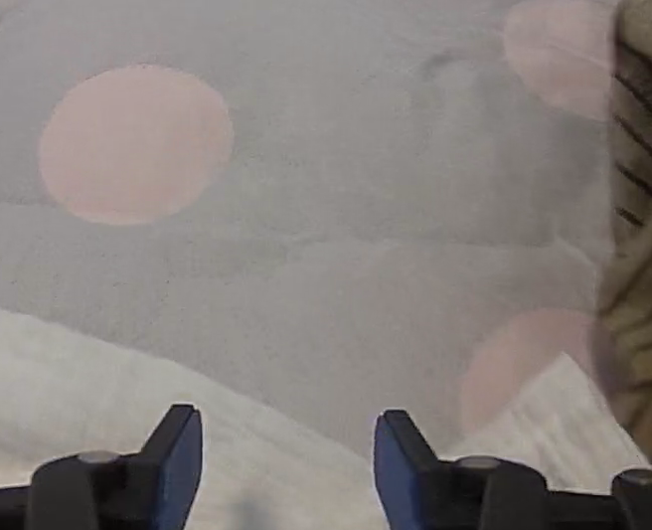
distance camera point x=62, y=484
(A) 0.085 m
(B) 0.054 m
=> A
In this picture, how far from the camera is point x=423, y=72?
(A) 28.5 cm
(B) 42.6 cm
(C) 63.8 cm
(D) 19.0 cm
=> A
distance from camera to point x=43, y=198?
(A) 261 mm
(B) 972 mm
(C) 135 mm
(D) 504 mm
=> A
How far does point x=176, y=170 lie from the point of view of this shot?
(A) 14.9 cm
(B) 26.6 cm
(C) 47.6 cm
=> B
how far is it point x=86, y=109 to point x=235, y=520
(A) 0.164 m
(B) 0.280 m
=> A
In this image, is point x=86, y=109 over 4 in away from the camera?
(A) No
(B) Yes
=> B
